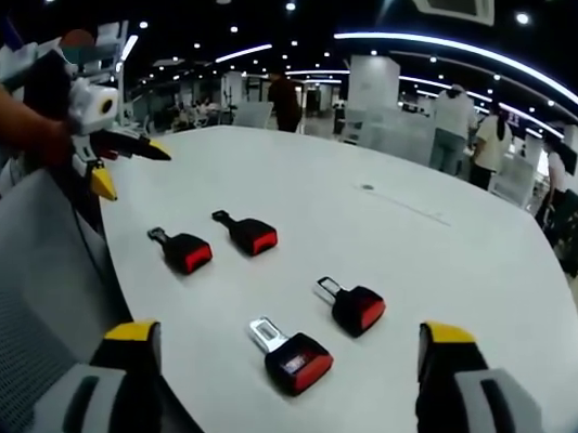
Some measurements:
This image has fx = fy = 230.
Q1. Work out how far the spot at [149, 315] is from the spot at [124, 247]. Use centimeters. Tell me briefly.
A1. Best guess: 17.3 cm.

Q2. Work out how far the spot at [274, 233] is from the spot at [381, 90]. Use centimeters. Tell me briefly.
A2. Best guess: 539.4 cm.

Q3. Work out how far the spot at [370, 41] is from the spot at [453, 270]. Use centimeters. Tell me briefly.
A3. Best guess: 540.1 cm.

Q4. Estimate the camera's range to the spot at [231, 65]. Use centimeters. Tell me briefly.
A4. I'd say 547.1 cm.

Q5. which of the spot at [370, 41] and the spot at [149, 315] does the camera see from farther away
Tell me briefly.
A5. My answer is the spot at [370, 41].

Q6. How far does the camera sit from the spot at [453, 270]? Use centimeters. Tell me briefly.
A6. I'd estimate 31.6 cm.

